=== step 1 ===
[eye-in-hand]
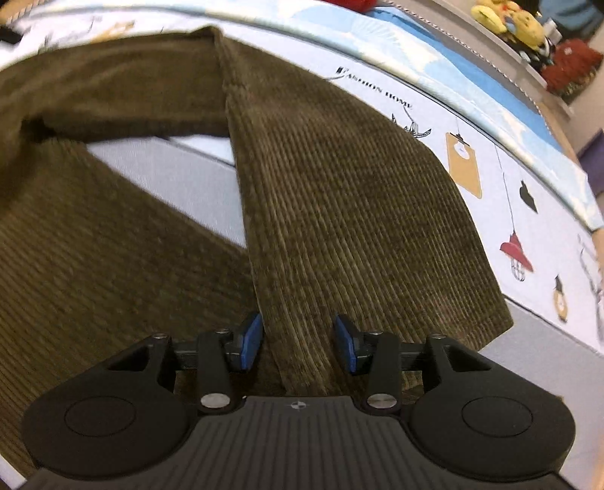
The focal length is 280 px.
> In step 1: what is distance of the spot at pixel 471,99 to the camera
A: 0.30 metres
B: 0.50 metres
B: 0.50 metres
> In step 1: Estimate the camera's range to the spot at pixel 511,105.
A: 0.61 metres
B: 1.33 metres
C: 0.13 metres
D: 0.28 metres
A: 0.61 metres
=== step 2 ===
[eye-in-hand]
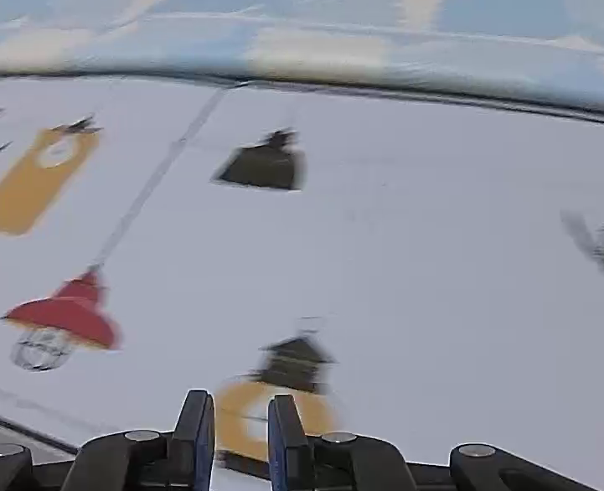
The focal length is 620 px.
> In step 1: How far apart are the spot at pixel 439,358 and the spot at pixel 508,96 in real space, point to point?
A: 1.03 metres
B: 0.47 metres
A: 1.03 metres
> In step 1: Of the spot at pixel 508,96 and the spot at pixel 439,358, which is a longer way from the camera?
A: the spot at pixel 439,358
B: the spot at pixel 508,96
B: the spot at pixel 508,96
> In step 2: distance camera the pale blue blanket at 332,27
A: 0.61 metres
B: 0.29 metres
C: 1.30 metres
A: 0.61 metres
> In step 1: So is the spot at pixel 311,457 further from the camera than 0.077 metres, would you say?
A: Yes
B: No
B: No
